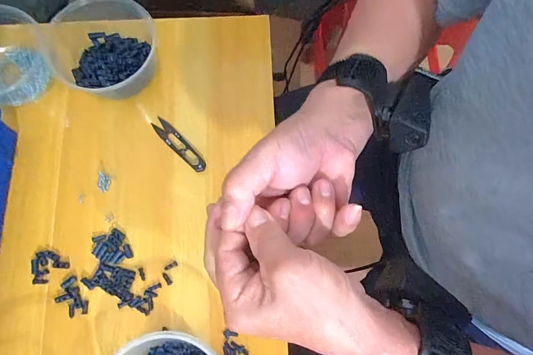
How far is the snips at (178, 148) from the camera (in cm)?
44.4
